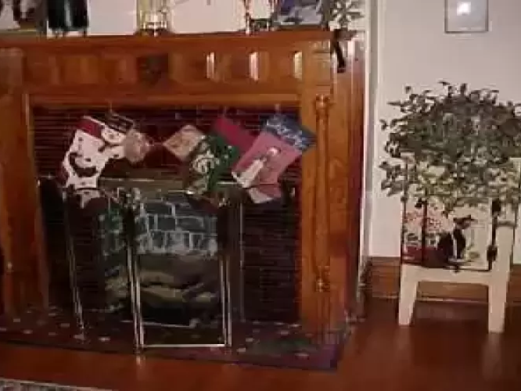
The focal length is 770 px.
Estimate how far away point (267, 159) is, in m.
2.730
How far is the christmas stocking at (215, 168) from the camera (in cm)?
273.8
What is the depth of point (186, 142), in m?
2.834
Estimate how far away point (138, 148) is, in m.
2.883
